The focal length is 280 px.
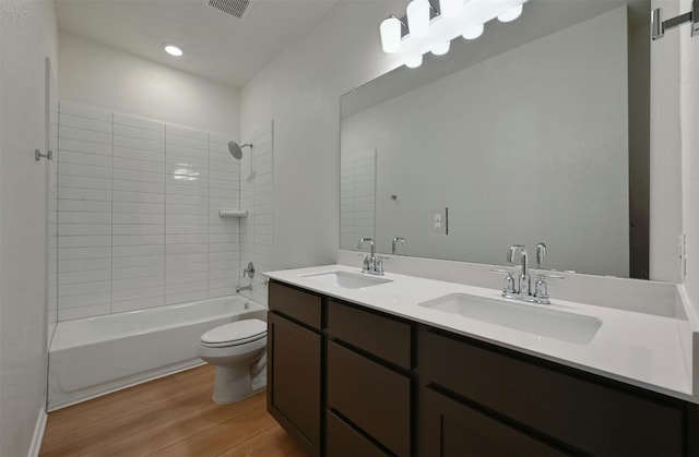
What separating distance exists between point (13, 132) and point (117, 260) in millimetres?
1839

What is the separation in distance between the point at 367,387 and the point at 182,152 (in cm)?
292

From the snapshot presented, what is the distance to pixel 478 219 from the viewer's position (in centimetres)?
131

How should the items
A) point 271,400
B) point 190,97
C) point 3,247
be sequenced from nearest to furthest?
point 3,247, point 271,400, point 190,97

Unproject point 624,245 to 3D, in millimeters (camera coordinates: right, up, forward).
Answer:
(929, -59, 963)

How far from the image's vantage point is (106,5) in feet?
6.66

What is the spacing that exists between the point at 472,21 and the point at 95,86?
3.01 metres

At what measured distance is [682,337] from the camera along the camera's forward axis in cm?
66

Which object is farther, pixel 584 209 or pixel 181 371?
pixel 181 371

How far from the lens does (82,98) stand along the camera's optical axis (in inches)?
94.7

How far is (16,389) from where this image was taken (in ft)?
3.65

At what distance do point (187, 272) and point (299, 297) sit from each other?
2.11 m

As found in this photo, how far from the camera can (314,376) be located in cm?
125

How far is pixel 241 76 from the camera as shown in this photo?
9.87ft

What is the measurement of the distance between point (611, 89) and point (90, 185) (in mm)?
3439

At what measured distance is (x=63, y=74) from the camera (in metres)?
2.35

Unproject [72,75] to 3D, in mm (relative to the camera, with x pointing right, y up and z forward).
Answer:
(-2306, 1274, 2371)

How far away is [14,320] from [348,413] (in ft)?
4.27

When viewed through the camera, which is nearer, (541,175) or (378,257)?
(541,175)

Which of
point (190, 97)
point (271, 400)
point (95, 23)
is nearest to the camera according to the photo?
point (271, 400)

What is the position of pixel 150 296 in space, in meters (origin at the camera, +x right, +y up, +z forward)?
(-1.89, -0.64, 2.70)

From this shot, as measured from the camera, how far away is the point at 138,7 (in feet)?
6.66

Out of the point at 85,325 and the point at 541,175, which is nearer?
the point at 541,175
